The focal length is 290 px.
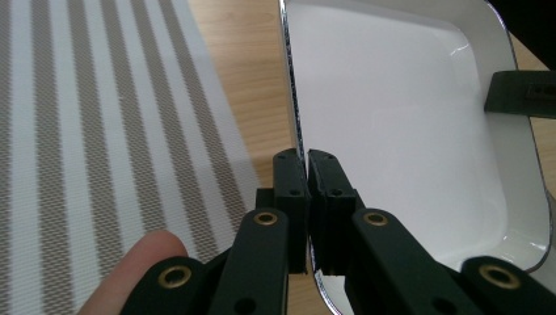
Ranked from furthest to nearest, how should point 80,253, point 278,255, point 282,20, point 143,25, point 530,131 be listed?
point 143,25
point 530,131
point 80,253
point 282,20
point 278,255

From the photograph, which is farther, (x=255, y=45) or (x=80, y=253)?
(x=255, y=45)

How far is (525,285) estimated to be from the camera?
0.172 ft

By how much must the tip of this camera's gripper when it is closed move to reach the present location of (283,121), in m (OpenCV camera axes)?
(-0.005, -0.036, 0.107)

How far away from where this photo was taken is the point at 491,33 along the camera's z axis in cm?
17.4

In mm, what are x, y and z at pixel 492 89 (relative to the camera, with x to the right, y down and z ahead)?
(133, -42, 175)

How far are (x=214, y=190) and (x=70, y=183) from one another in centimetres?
7.8

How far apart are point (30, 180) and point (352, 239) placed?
0.17 metres

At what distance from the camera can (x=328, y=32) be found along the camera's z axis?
16.1 centimetres

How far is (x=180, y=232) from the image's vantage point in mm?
157

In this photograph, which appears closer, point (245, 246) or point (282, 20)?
point (245, 246)

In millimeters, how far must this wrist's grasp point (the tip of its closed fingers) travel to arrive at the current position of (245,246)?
57

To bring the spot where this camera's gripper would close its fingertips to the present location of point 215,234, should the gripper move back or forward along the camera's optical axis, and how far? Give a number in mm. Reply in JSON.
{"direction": "forward", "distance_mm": 49}

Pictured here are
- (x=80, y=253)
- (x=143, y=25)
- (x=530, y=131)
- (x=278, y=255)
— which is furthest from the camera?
(x=143, y=25)

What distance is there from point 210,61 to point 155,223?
0.453 ft

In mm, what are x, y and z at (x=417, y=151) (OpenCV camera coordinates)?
(80, -4, 163)

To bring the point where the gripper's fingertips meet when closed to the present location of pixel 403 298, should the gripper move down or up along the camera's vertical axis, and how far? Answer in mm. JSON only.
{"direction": "down", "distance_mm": 17}

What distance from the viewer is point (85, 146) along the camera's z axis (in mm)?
167

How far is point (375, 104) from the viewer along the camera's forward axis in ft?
0.53

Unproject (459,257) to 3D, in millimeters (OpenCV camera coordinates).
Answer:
(99, 54, 154)

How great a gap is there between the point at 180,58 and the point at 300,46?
118 millimetres

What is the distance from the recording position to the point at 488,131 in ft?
0.59

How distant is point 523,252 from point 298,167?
158 mm

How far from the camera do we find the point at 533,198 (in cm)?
16.7

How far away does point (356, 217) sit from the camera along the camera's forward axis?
7.2cm

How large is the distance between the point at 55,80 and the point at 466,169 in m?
0.26

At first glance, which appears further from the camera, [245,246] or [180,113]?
[180,113]
